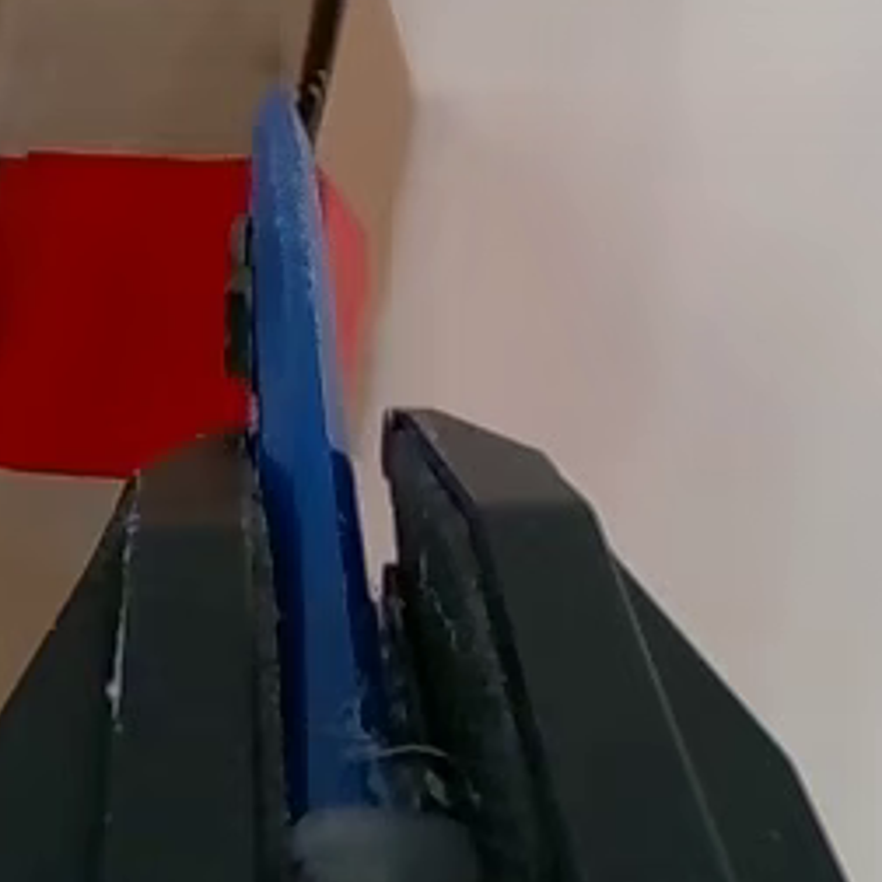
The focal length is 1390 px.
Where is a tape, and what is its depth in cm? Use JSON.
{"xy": [75, 365], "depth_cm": 19.3}
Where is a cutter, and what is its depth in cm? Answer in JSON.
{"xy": [288, 299], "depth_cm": 10.1}
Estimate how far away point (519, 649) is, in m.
0.07
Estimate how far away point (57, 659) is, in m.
0.07
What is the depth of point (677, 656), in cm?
7.0
